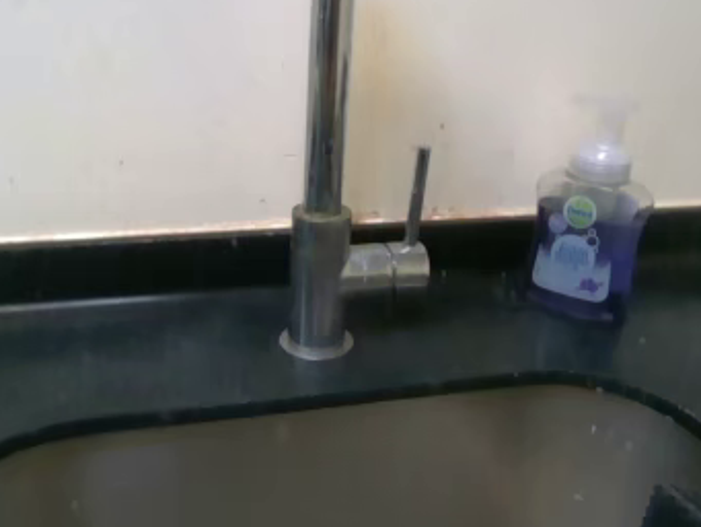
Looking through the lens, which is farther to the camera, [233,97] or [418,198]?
[233,97]

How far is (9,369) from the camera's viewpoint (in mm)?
410

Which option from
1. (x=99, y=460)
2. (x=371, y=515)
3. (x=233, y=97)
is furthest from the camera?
(x=233, y=97)

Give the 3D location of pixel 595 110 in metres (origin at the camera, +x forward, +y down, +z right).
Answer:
(0.570, -0.127, 0.202)

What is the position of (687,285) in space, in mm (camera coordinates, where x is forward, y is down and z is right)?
(582, 18, 284)

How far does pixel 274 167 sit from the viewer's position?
19.83 inches

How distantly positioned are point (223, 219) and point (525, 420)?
0.26 metres

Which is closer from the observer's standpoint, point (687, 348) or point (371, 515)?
point (371, 515)

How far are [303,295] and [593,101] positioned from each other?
31.0 cm

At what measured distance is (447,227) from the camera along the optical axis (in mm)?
559

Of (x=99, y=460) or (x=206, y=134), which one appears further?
(x=206, y=134)

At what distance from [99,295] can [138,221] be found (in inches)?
2.44

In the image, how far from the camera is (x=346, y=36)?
37.5 centimetres

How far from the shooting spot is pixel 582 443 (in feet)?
1.44

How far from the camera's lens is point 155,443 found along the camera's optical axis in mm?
365

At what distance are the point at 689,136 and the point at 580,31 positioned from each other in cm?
15.3

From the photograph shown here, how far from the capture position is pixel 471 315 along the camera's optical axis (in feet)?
1.66

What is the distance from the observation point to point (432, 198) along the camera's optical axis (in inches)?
21.95

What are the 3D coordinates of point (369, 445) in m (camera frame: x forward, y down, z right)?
(0.408, 0.110, 0.011)

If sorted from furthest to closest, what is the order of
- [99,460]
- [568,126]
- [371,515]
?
1. [568,126]
2. [371,515]
3. [99,460]

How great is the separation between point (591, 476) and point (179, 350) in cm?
27.6

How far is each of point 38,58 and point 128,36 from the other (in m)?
0.06

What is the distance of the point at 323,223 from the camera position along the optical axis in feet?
1.32
